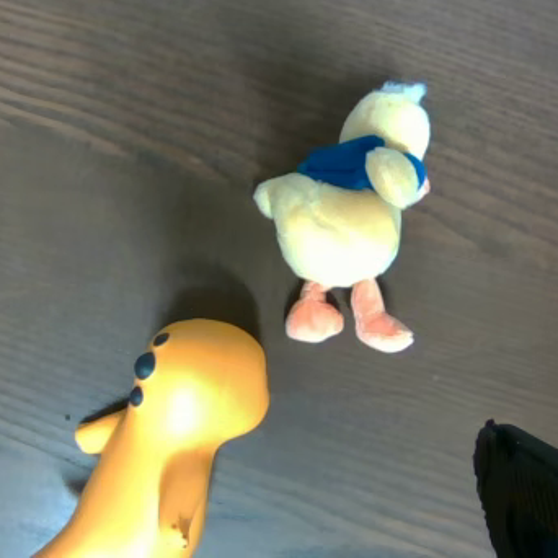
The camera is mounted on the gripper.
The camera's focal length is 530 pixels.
- If you convert top-origin pixel y to y-up coordinates using y' = height - y, which has the smaller y', the orange toy or the fuzzy cloth duck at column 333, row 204?
- The orange toy
- Which direction would be a mistaken instruction for sliding from the orange toy over to the fuzzy cloth duck in this image, left or right?
- Left
- Sweeping a ruler's edge top-to-bottom across the picture, which object does it meet first, the fuzzy cloth duck or the orange toy?
- The fuzzy cloth duck
- A person facing the same way as the camera: which side of the orange toy is the fuzzy cloth duck on for them, right or left?
- Right
